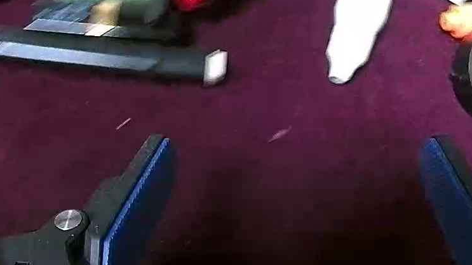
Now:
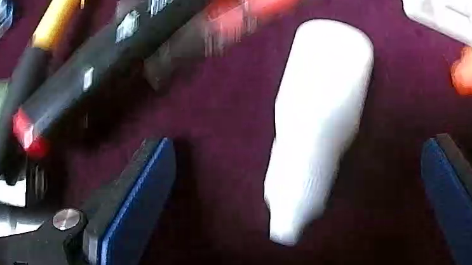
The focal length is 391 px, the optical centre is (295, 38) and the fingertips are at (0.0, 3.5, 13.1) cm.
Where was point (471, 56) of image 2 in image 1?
[453, 9]
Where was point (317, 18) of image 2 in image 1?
out of view
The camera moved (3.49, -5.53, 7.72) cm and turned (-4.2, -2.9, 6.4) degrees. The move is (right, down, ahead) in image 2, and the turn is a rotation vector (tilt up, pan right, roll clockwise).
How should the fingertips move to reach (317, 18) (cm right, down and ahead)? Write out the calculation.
Match in image 1: out of view, so can't triangulate
Depth by eye ≈ 15.2 cm
Right of the camera = (x - centre x) · depth / focal length = (317 - 295) · 15.2 / 391 = 0.9 cm
Down from the camera = (y - centre y) · depth / focal length = (18 - 38) · 15.2 / 391 = -0.8 cm
From the fingertips = (right, down, depth) - fingertips = (0.9, -0.8, 15.2) - (0.0, 3.5, 13.1) = (0.9, -4.3, 2.1) cm
If I closed now, would that point be between the fingertips? no
